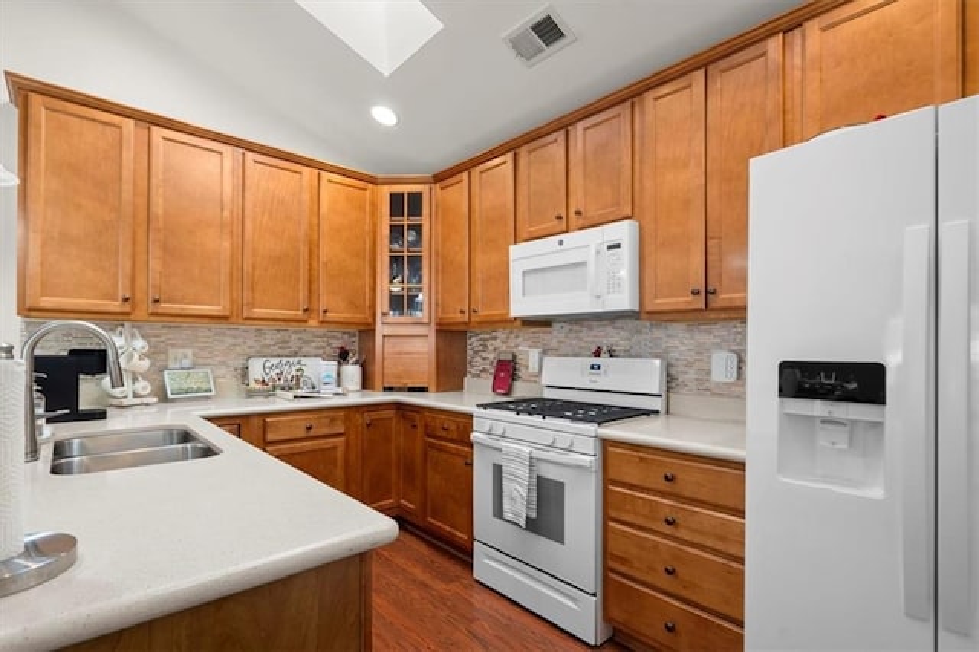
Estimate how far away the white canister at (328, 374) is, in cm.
346.9
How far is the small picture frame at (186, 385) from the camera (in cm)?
299.8
